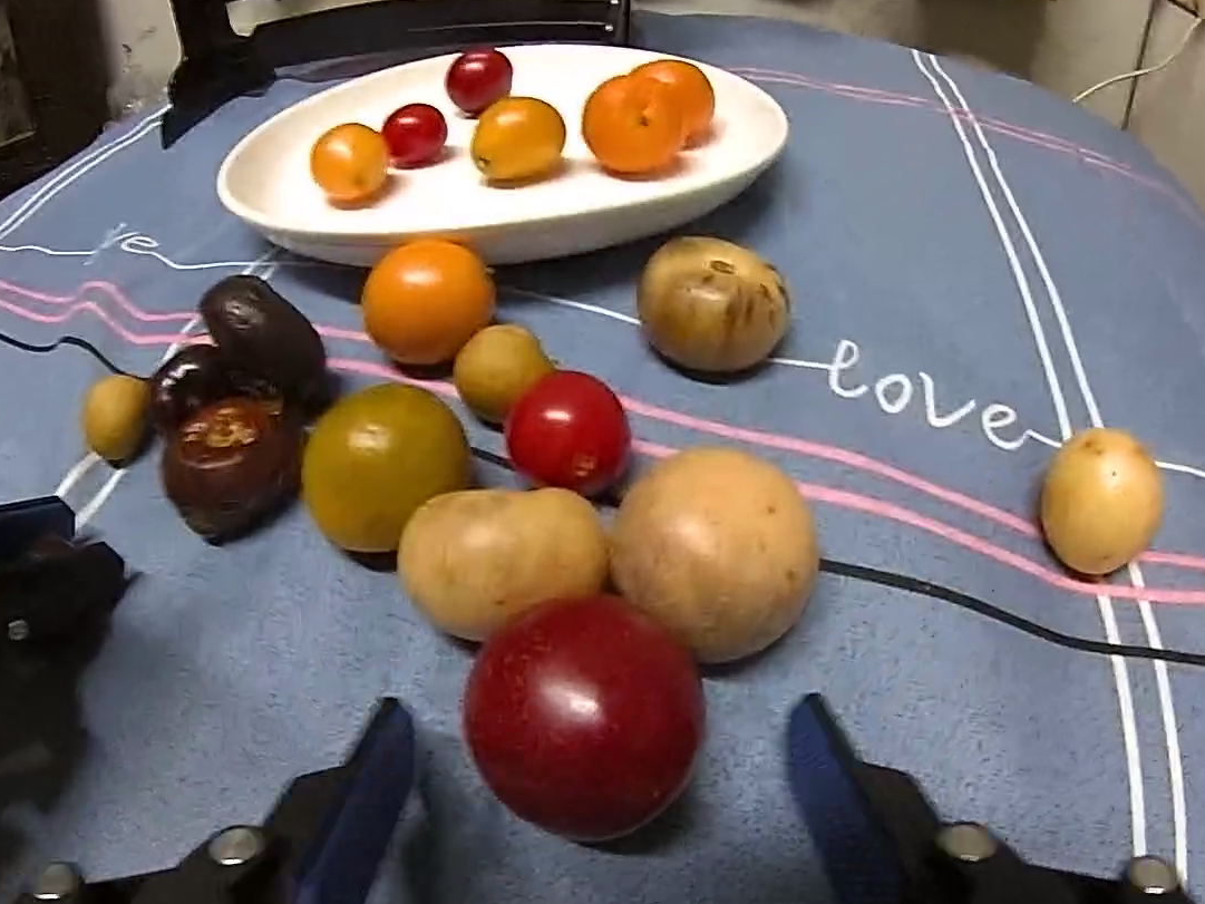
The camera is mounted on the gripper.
A graduated filter darkens the photo progressively toward its top edge. Which of the tan fruit at (x=1105, y=486) or the big red fruit at (x=585, y=708) gets darkened more?
[A] the big red fruit
[B] the tan fruit
[B] the tan fruit
With the camera turned upside down around its lens axis, which side of the big red fruit at (x=585, y=708) would the tan fruit at (x=1105, y=486) be on, right or left?
[A] right
[B] left
[B] left
Would swinging the camera left bring the tan fruit at (x=1105, y=486) closer to the middle of the image?
[A] no
[B] yes
[A] no
